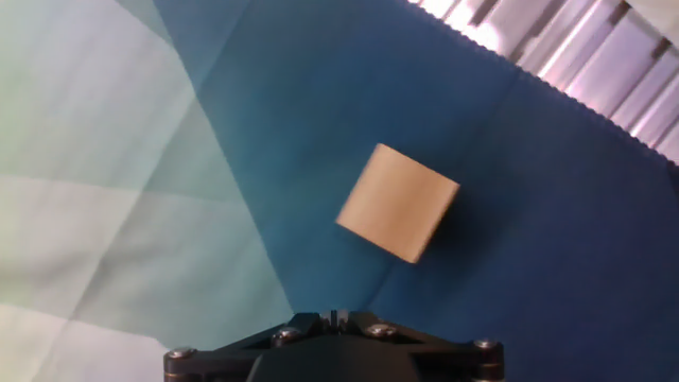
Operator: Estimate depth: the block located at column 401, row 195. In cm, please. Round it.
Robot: Roughly 32 cm.
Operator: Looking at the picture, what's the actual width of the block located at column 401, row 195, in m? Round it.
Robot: 0.06 m, roughly.
